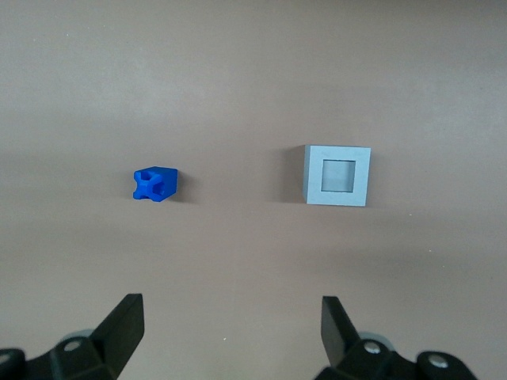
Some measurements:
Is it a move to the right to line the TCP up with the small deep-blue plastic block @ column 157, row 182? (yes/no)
no
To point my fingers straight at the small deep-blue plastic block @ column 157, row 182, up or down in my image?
up
